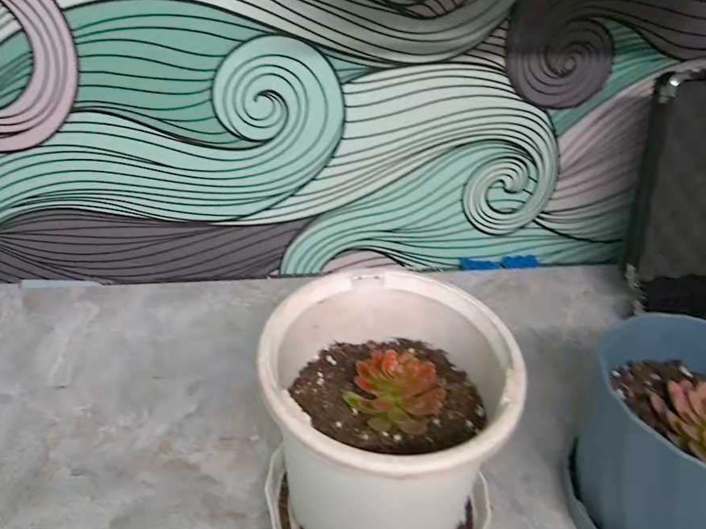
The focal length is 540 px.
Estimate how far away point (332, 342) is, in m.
0.412
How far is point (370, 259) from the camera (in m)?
0.681
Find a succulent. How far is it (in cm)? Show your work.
Pixel: (398, 379)
Edges: (356, 370), (436, 414)
Apparent size = sqrt((436 - 356)^2 + (414 - 370)^2) = 91 px
Actual size ≈ 5.9 cm
Distance from the camera = focal length * actual size / apparent size = 540 * 5.9 / 91 = 35.0 cm
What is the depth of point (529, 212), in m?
0.676
